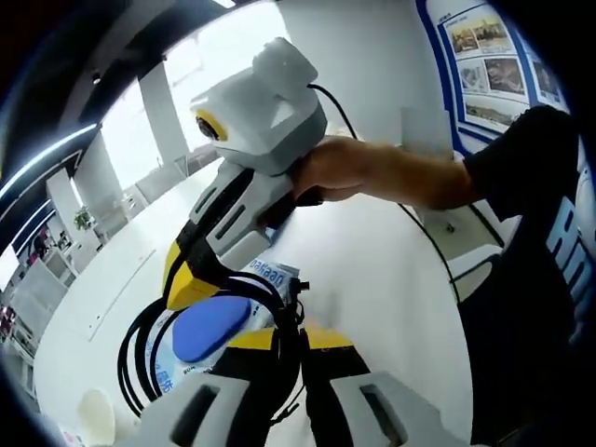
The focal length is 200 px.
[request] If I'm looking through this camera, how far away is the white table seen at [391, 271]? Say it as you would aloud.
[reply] twenty-one centimetres
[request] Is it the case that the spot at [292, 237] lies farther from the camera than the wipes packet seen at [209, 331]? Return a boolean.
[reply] true
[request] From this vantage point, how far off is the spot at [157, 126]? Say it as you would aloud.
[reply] two hundred twelve centimetres
